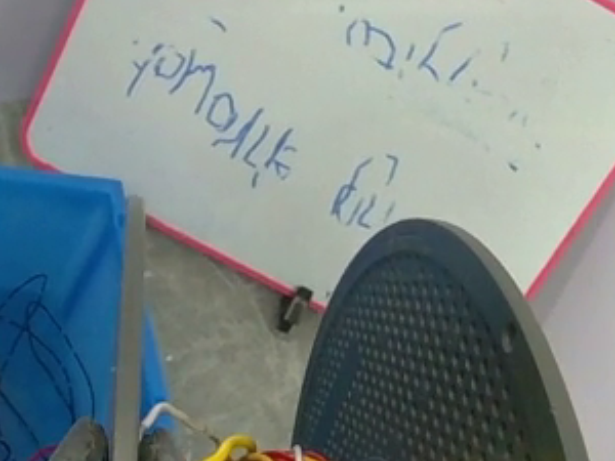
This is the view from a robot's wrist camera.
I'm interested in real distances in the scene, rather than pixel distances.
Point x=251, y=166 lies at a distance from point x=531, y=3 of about 230 mm.
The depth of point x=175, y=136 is 688 mm.
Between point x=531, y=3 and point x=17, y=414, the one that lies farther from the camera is point x=531, y=3.
